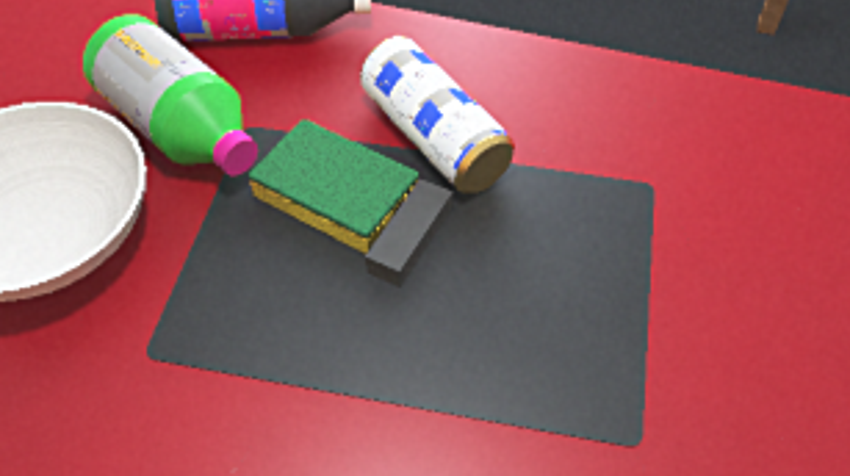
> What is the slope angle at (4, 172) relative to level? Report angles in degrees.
Roughly 37°
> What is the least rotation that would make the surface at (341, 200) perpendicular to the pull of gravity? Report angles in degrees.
Roughly 1°
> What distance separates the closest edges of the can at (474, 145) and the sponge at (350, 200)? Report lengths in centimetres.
Roughly 1.6 centimeters
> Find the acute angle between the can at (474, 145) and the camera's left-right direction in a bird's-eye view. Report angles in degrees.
Roughly 55°
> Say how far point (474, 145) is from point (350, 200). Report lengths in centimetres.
Roughly 9.5 centimeters
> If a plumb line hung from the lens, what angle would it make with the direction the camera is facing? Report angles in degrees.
Roughly 37°
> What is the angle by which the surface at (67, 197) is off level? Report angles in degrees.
Roughly 2°
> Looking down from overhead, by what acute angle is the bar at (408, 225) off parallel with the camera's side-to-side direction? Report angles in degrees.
Roughly 62°
